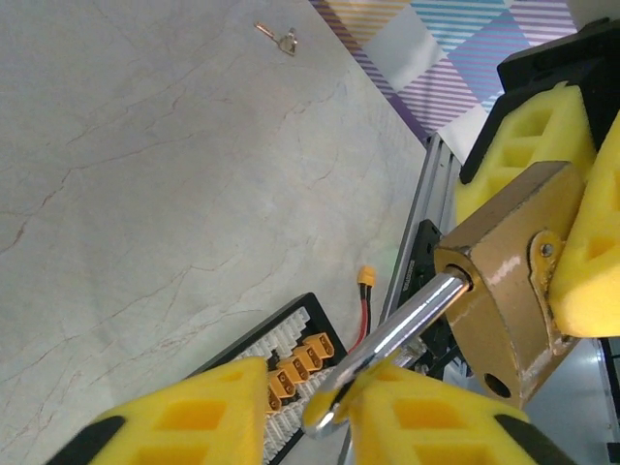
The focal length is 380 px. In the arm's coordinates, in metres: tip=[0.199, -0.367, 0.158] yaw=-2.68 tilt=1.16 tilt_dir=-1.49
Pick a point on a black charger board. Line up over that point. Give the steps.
Black charger board: pixel (291, 357)
Going straight down, the gripper lands at: (307, 377)
Gap right in the image: about 0.085 m (as if seen from straight overhead; perspective puts the point's pixel left of the landing spot)
Gap up in the image: about 0.040 m
Image right, in the arm's axes = (cos(yaw), sin(yaw)) = (cos(-2.68), sin(-2.68)) = (-0.895, -0.445)
Image up, in the arm's axes = (-sin(yaw), cos(yaw)) = (0.445, -0.895)
Move = gap right * image right + gap up * image up = 0.085 * (-0.895, -0.445) + 0.040 * (0.445, -0.895) = (-0.058, -0.074) m
Goal = tip + move = (0.199, -0.367) + (-0.058, -0.074) = (0.141, -0.441) m
Length of the move = sqrt((-0.058)^2 + (-0.074)^2) = 0.094 m
Lined up to begin with (within 0.02 m)? 0.094 >= 0.02, so no
